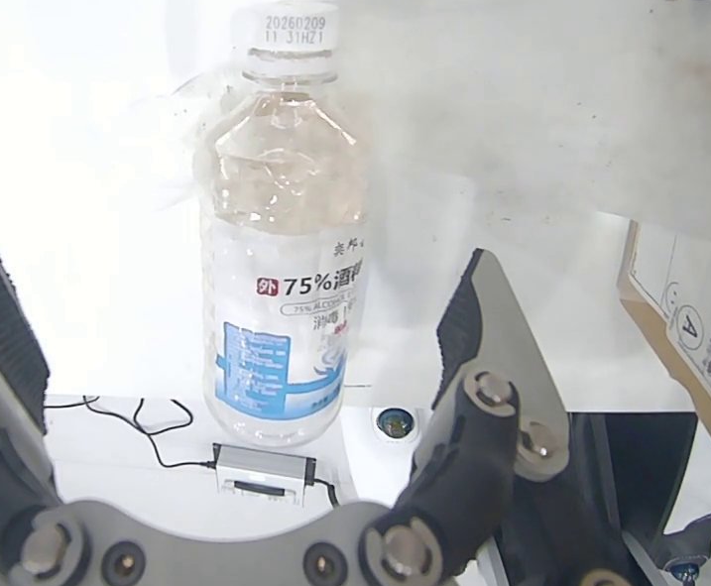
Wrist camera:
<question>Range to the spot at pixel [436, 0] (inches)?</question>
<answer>6.5 in.</answer>
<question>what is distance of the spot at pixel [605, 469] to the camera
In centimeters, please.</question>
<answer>83.9 cm.</answer>
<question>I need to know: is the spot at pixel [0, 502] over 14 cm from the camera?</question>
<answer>No.</answer>
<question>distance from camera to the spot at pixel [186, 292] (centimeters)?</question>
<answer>24.3 cm.</answer>
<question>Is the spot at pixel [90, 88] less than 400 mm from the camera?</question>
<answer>Yes.</answer>
